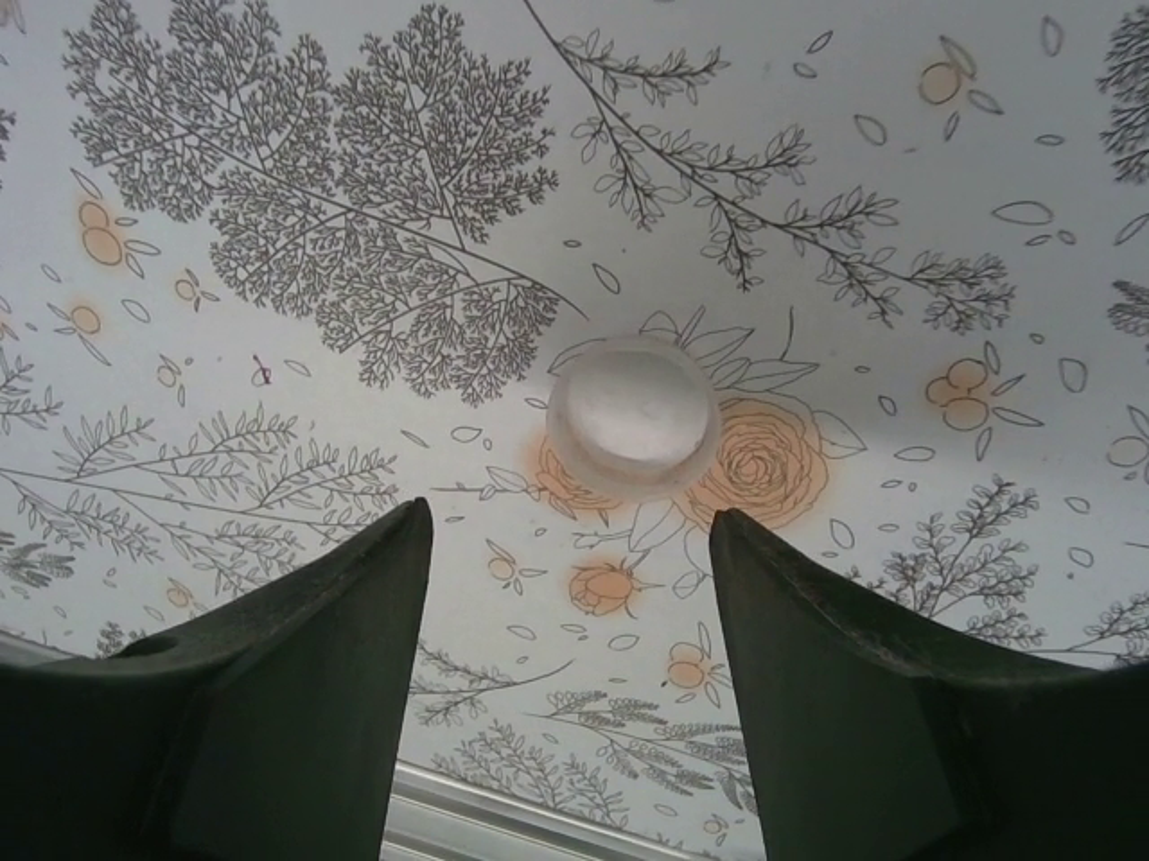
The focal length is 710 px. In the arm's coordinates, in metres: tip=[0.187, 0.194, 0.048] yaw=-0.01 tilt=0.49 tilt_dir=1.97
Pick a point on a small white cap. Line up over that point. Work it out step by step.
Small white cap: pixel (632, 411)
Going straight down, the gripper lands at: (597, 453)
Error right in the picture ≈ 0.009 m
Error up in the picture ≈ 0.011 m
Picture right, in the arm's axes = (cos(yaw), sin(yaw)) = (cos(-0.01), sin(-0.01)) = (1.000, -0.010)
Picture up, in the arm's axes = (-sin(yaw), cos(yaw)) = (0.010, 1.000)
Move = error right * picture right + error up * picture up = 0.009 * (1.000, -0.010) + 0.011 * (0.010, 1.000) = (0.009, 0.011) m
Goal = tip + move = (0.187, 0.194) + (0.009, 0.011) = (0.196, 0.205) m
Distance to move = sqrt(0.009^2 + 0.011^2) = 0.014 m
Lined up to begin with (within 0.02 m)? 0.014 < 0.02, so yes
